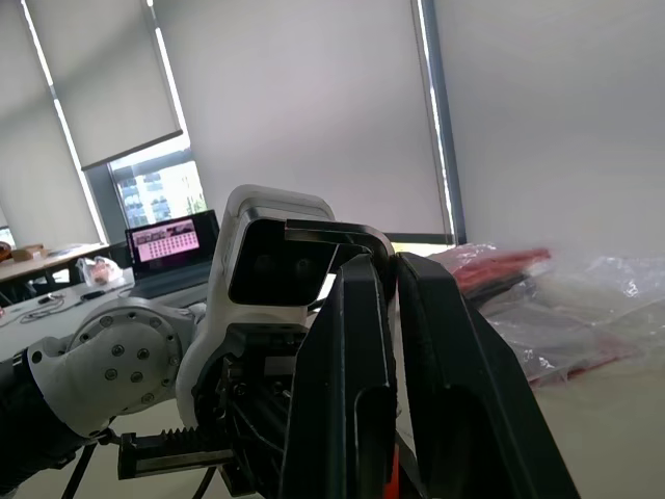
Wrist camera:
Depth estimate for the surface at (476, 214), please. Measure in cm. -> 92 cm
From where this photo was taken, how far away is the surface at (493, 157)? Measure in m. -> 0.84 m
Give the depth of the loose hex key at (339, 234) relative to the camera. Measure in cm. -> 11 cm
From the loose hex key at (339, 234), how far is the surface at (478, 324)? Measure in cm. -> 5 cm
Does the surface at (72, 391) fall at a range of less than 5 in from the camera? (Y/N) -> N
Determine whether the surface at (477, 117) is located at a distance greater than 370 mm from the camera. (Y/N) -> Y
